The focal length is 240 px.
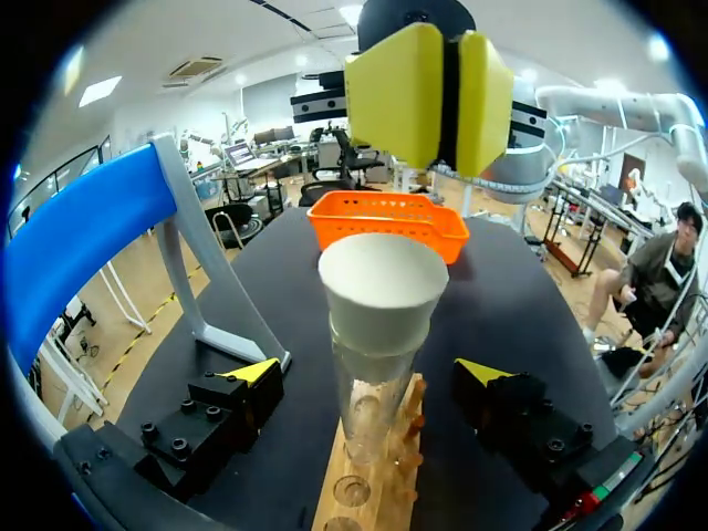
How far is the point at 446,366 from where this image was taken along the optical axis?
0.841 feet

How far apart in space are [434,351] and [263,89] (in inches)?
252.74

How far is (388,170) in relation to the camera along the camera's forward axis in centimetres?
368.9

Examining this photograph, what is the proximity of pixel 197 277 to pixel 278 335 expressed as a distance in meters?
1.970

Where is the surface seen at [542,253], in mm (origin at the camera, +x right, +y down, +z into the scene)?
(1719, -221, 1803)

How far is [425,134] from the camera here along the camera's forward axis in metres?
0.069

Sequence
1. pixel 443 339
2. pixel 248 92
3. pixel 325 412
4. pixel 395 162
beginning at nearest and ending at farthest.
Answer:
pixel 325 412
pixel 443 339
pixel 395 162
pixel 248 92

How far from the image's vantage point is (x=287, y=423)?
0.201 metres

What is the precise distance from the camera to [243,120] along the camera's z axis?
2392mm

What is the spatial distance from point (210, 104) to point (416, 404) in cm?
618.2

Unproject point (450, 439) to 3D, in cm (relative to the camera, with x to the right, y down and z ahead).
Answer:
(8.6, 16.4, 18.3)

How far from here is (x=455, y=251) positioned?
401 mm

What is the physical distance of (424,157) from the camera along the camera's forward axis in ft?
0.237

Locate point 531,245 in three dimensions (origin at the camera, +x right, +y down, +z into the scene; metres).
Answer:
(1.624, -0.309, 1.871)

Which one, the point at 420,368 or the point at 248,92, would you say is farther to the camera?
the point at 248,92

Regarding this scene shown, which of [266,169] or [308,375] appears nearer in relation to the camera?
[308,375]

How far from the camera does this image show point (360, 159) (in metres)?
2.808

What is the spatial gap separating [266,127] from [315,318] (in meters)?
6.149

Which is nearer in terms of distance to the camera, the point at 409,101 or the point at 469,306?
the point at 409,101

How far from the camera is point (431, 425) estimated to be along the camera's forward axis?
0.199 metres

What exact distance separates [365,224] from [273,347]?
24.7 cm

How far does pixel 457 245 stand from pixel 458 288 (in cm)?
7.7

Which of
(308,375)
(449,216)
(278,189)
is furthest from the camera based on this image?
(278,189)
